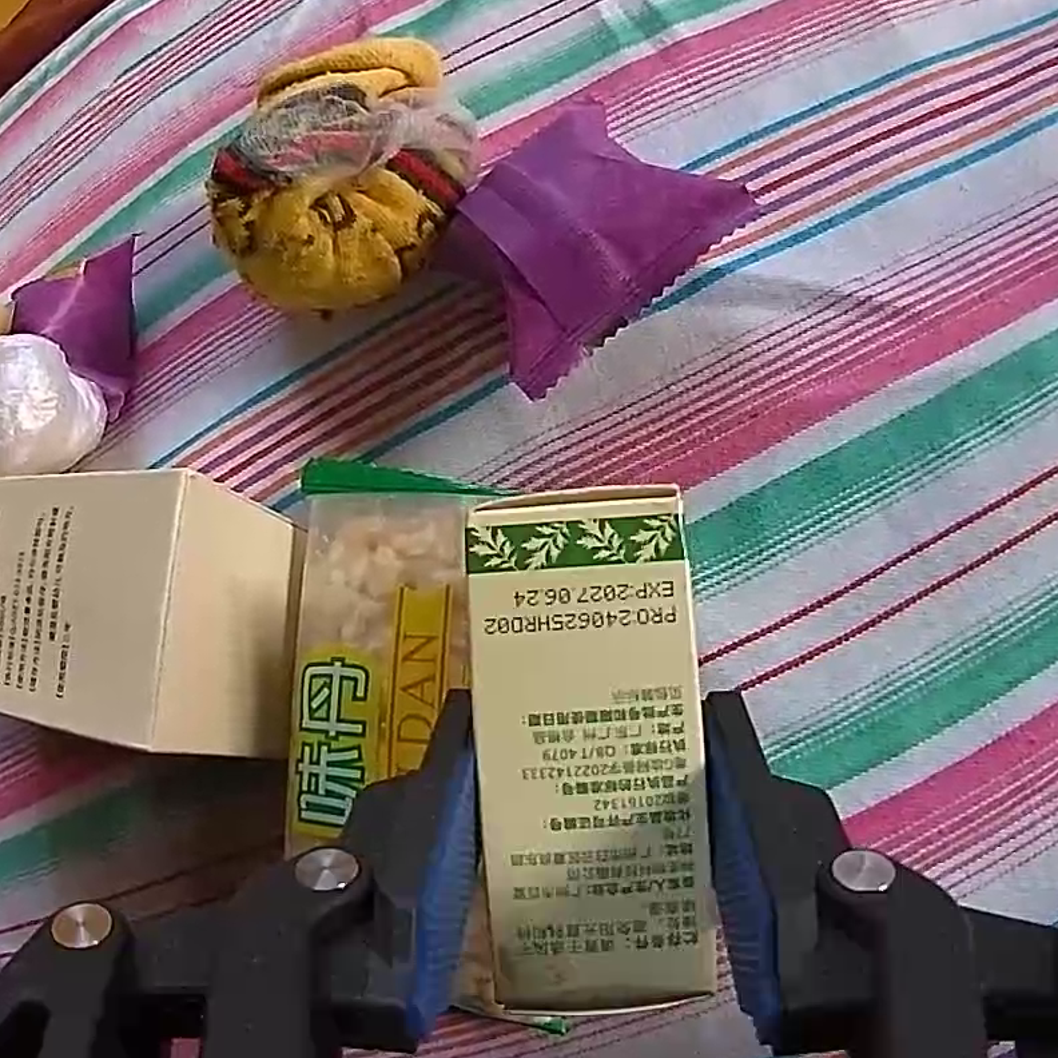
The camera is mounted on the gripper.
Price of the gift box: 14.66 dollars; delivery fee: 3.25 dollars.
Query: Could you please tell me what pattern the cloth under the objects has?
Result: The cloth has stripes in pink, green, blue, red and other colours on a pale background.
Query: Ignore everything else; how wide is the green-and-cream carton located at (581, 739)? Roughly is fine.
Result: Something like 3cm.
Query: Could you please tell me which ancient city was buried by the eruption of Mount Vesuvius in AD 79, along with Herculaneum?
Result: Pompeii was buried by that eruption along with Herculaneum.
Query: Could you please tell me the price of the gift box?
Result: 14.66 dollars
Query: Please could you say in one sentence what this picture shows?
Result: The picture shows a gripper around a cream and green carton, with packets, another box and a yellow fabric bundle on a striped cloth.
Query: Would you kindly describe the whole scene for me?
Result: A black gripper with blue pads is positioned around an upright-looking cream carton with a green leafy band, on a striped cloth. Beside it are a clear packet with a yellow and green label and another cream box. Further back are purple wrappers, a yellow fabric bundle and a shiny white rounded item.
